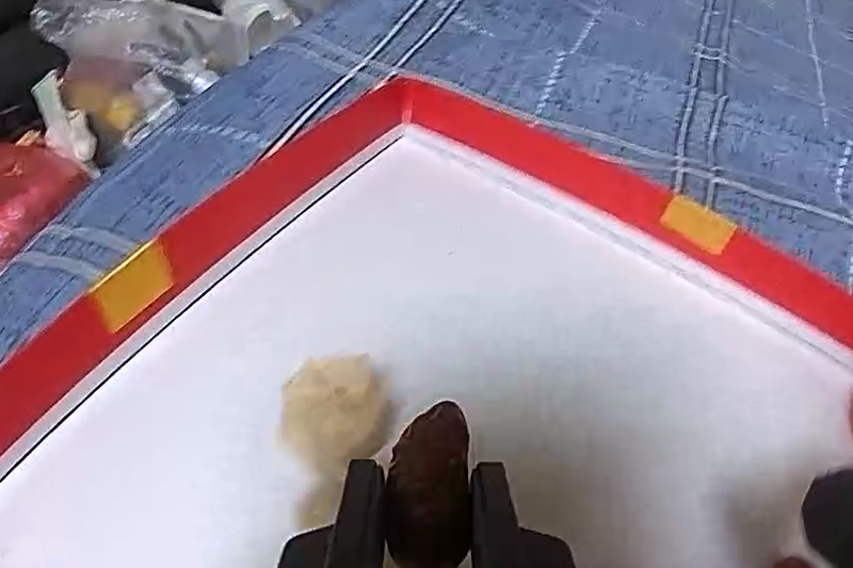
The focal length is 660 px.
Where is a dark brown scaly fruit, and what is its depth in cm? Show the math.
Position in the image: (429, 496)
Edges: (385, 489), (470, 489)
Size in pixels = 470 - 385 = 85 px
True size ≈ 1.5 cm
Depth = focal length * true size / size in pixels = 660 * 1.5 / 85 = 11.6 cm
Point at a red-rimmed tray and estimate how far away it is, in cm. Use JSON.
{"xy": [263, 229], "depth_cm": 20.9}
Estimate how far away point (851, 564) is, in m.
0.086
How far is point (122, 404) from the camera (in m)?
0.168
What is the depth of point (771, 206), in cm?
25.2
